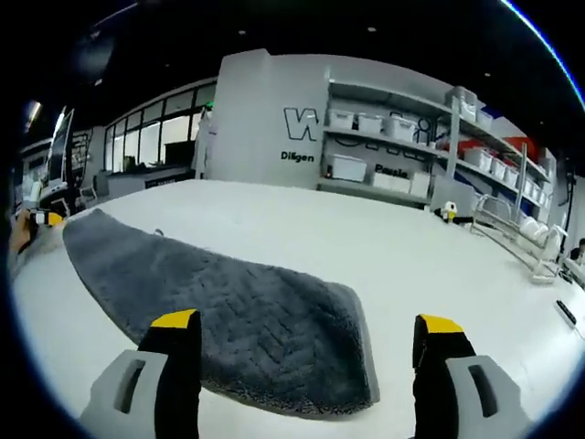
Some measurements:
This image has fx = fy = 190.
### Could you estimate how far the point at [269, 79] is from the camera, in cm?
about 210.9 cm

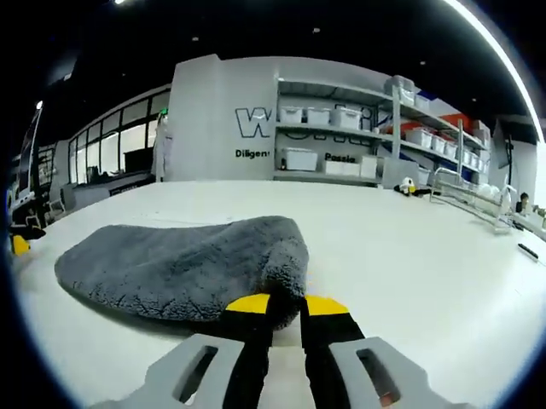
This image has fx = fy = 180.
### Could you estimate how far the point at [419, 155] is from the camera, in cm?
about 237.2 cm

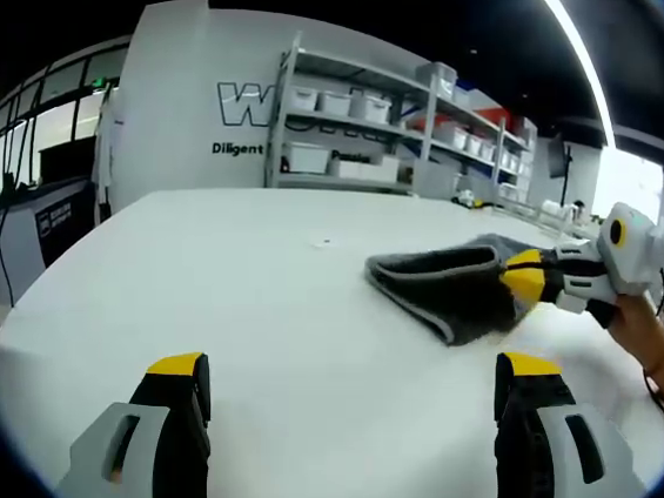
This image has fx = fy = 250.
### Could you estimate how far the point at [357, 118] is from the camera, in cm?
about 206.8 cm

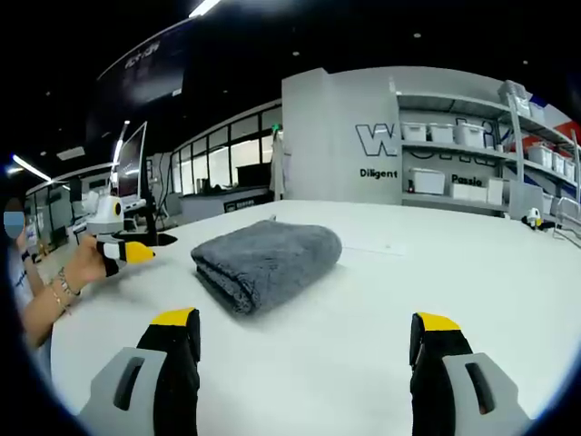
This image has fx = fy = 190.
### Could you estimate how far the point at [260, 337] is from the camera, in cm?
about 16.6 cm

